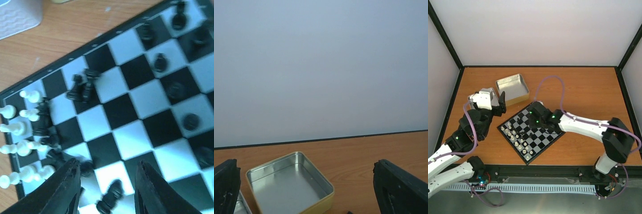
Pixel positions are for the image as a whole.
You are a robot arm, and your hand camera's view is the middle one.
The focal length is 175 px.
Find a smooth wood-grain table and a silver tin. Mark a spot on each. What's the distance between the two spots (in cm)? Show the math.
Smooth wood-grain table: at (364, 152), depth ≈ 65.2 cm
Silver tin: at (290, 184), depth ≈ 50.9 cm
Difference across the image ≈ 27.1 cm
Depth difference = 65.2 − 50.9 = 14.3 cm
Straight-line distance = √(difference across the image² + depth difference²) = √(27.1² + 14.3²) = 30.6 cm
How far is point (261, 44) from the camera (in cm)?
53.9
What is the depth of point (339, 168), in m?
0.58
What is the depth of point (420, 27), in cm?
60.7
